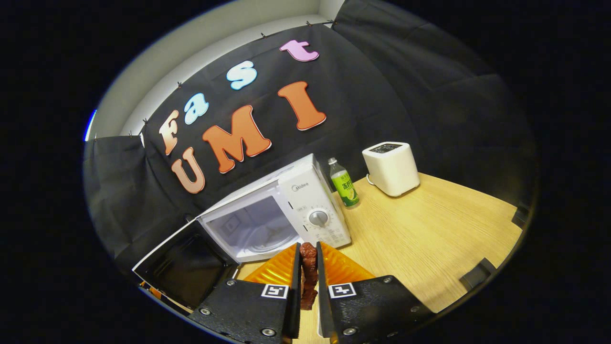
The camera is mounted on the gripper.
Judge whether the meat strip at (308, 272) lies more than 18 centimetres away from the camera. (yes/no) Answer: no
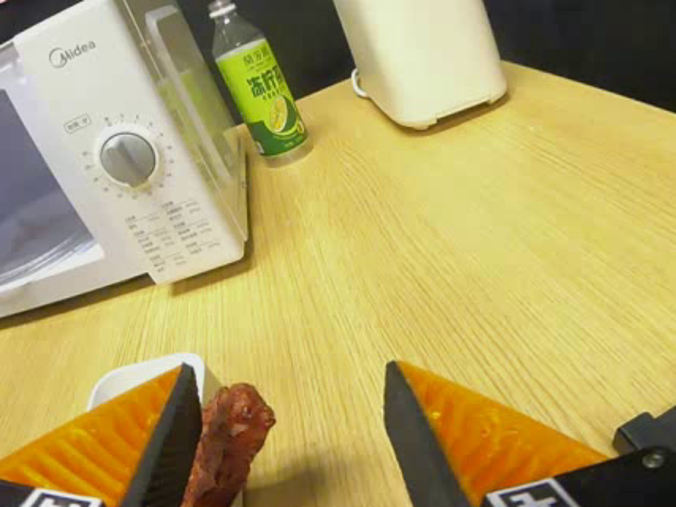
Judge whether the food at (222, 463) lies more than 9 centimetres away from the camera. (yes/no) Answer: yes
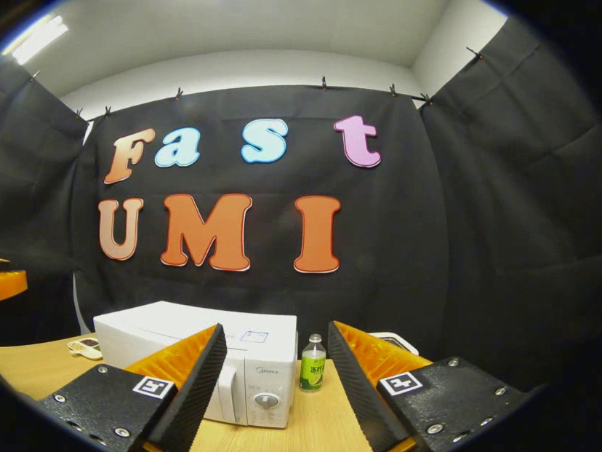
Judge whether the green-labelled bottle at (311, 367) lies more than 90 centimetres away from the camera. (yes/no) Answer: no
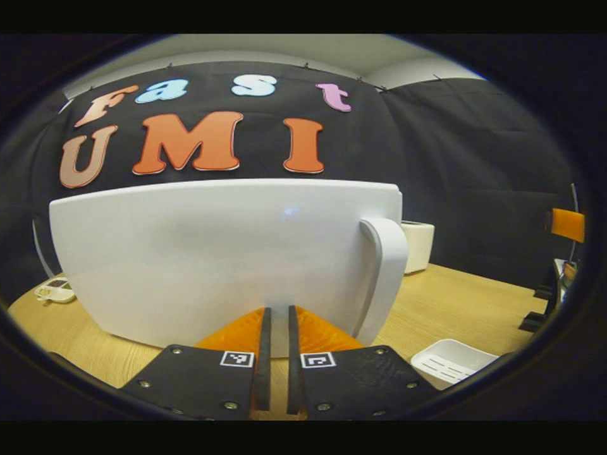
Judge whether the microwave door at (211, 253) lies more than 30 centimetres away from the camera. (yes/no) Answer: no
